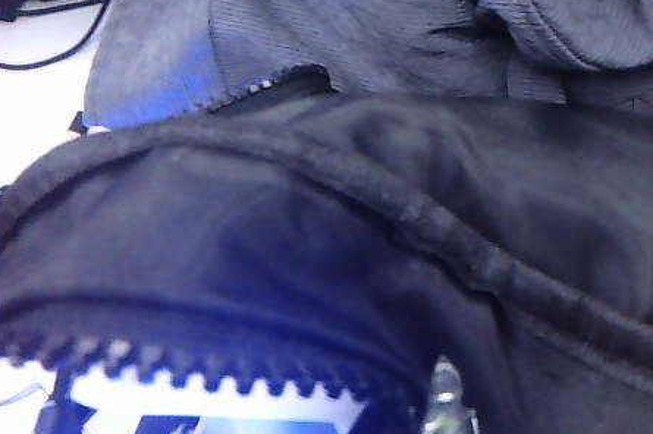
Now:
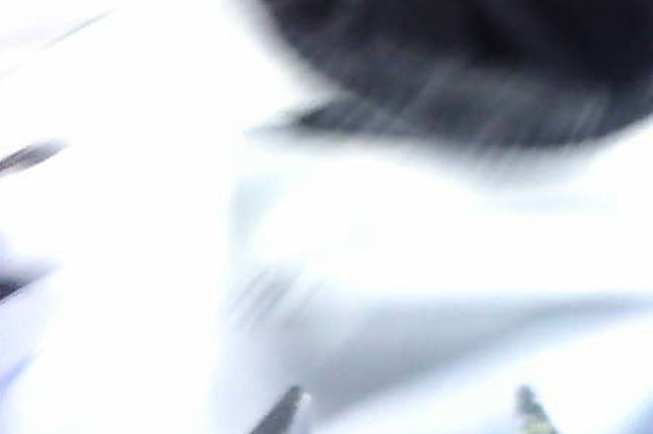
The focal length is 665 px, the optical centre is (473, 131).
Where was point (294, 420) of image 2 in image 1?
on the gripper
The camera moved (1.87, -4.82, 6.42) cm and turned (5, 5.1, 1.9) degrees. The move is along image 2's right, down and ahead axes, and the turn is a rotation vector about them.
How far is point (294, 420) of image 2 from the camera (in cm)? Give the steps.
Same point in image 1: it moves with the camera, so can't triangulate
Depth by eye ~ 8.7 cm
